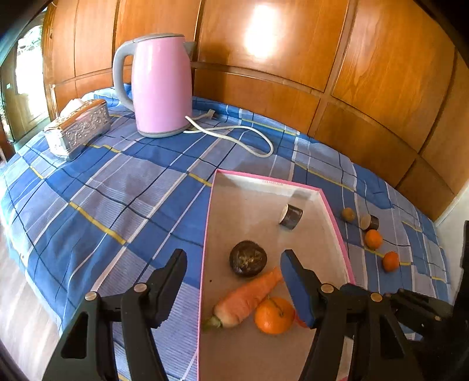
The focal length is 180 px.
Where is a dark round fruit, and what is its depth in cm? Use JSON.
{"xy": [248, 258], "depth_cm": 18.6}
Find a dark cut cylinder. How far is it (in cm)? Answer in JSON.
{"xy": [290, 217], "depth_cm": 23.7}
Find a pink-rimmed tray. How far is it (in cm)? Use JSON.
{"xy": [270, 182], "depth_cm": 28.3}
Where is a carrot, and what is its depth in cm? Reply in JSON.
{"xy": [246, 296], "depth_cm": 15.3}
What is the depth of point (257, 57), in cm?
35.2
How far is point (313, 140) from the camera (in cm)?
46.2
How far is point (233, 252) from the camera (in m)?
0.191
